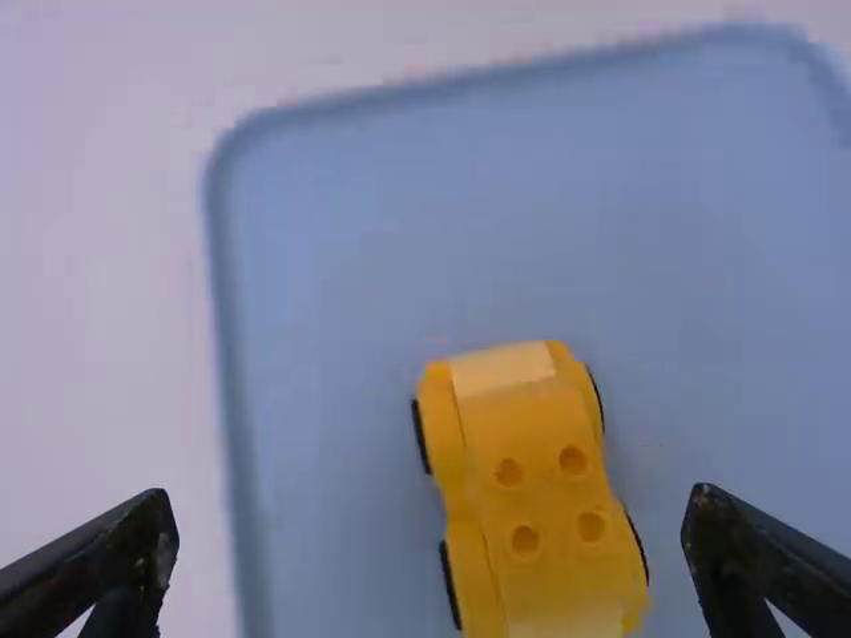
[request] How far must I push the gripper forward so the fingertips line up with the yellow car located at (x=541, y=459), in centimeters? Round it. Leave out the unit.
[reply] 3
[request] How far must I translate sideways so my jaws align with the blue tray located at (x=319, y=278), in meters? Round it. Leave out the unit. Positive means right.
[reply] -0.04
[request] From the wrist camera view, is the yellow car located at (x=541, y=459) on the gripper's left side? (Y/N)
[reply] N.
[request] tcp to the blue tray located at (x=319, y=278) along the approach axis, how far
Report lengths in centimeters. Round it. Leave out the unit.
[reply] 13
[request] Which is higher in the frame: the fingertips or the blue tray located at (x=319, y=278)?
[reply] The blue tray located at (x=319, y=278).
